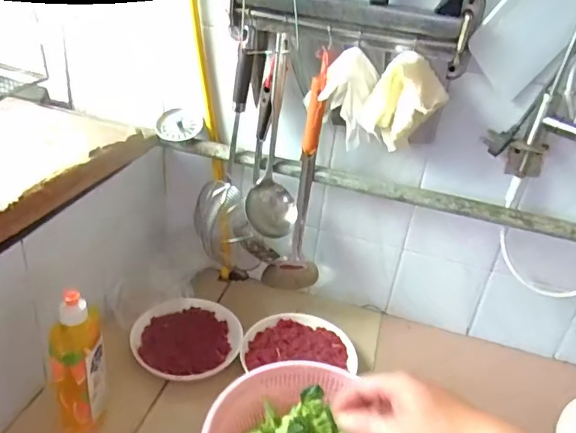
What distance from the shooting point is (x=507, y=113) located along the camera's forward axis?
69.8 centimetres

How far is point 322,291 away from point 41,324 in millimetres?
499

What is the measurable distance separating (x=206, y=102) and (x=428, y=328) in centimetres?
55.1

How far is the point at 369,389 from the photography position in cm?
45.1

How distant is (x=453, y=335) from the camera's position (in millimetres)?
899

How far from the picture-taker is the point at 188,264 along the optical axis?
93.0 centimetres

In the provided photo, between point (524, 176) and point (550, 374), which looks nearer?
point (524, 176)

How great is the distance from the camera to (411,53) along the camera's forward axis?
2.133 ft

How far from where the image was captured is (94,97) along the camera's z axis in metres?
0.892

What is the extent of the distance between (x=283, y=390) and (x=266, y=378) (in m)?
0.030

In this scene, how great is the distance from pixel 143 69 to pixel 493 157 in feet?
1.855

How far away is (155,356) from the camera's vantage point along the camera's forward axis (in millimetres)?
770

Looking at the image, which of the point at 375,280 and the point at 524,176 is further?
the point at 375,280

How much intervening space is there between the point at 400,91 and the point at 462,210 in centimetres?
19.6

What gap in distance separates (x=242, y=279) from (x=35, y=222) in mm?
444

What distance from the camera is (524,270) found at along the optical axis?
797mm

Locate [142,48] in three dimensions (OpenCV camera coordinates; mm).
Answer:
(-233, -269, 805)

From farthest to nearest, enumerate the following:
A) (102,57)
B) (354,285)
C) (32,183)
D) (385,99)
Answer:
(354,285), (102,57), (385,99), (32,183)

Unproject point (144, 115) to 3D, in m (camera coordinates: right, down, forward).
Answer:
(-0.252, -0.176, 0.880)

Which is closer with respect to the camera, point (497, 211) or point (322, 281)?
point (497, 211)

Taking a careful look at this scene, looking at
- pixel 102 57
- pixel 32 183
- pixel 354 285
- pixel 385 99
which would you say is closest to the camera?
pixel 32 183

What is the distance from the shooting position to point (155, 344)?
789 mm

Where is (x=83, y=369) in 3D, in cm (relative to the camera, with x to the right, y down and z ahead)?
(-24.3, 18.2, 59.8)
